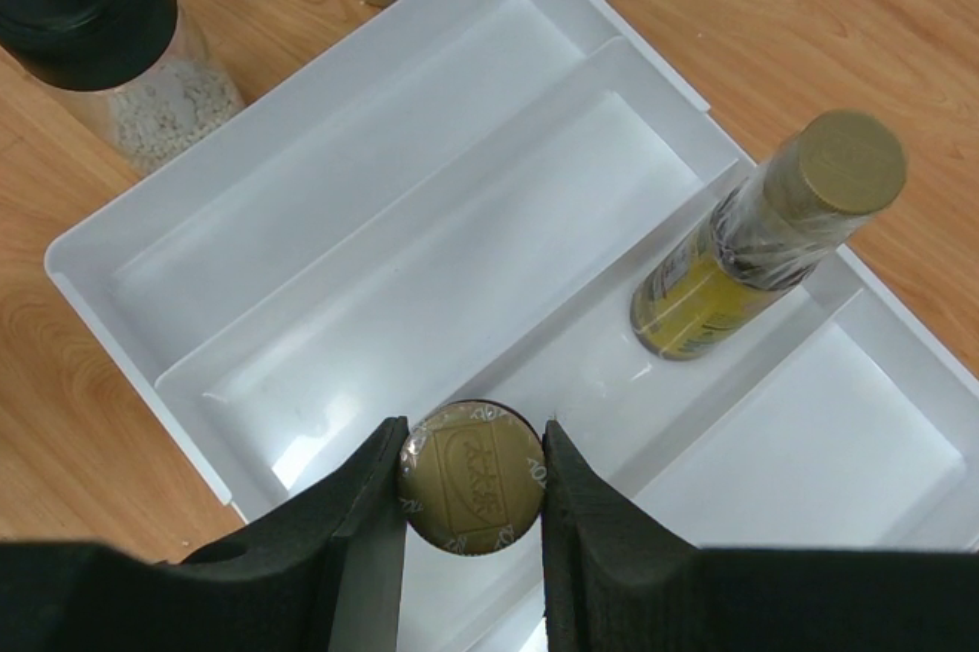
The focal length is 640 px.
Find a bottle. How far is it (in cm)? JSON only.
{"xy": [828, 181], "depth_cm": 15.7}
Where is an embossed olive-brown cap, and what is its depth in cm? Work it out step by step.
Location: (473, 461)
Opposite edges: (472, 401), (472, 554)
Size in pixels = 554 - 401 = 153 px
Real size: about 2.9 cm
Depth = focal length * real size / size in pixels = 640 * 2.9 / 153 = 12.1 cm
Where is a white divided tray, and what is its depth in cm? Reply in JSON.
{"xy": [378, 260], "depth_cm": 30.4}
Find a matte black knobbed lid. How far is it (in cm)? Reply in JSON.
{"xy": [83, 43], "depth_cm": 21.5}
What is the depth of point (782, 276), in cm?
19.6
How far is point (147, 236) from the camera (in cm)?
29.9
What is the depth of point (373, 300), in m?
0.303
